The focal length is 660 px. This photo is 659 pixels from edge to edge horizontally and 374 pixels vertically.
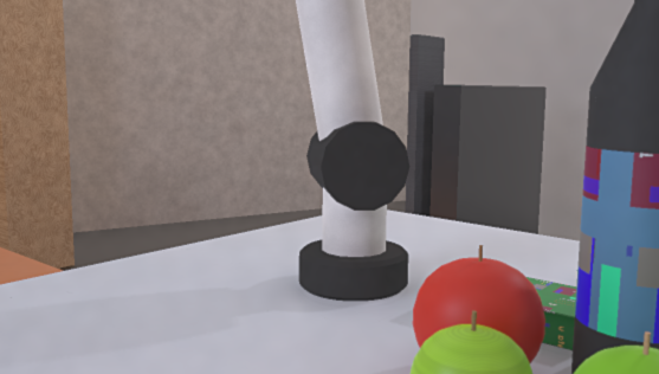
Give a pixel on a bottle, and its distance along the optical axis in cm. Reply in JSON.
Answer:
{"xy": [652, 159], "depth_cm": 36.0}

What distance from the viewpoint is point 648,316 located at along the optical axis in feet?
1.221

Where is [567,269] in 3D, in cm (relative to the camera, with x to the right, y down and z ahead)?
(24.7, 8.5, 67.0)

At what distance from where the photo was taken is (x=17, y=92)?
2.694 meters

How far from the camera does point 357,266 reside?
0.561 meters

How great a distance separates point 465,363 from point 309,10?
34.0 cm

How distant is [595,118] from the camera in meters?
0.386

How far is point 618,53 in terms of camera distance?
1.237 feet

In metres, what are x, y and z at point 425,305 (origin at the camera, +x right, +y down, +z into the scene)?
(0.059, 0.073, 0.401)

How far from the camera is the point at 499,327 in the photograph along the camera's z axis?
0.376 m

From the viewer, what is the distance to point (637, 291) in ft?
1.223

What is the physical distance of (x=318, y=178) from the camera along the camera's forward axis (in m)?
0.579
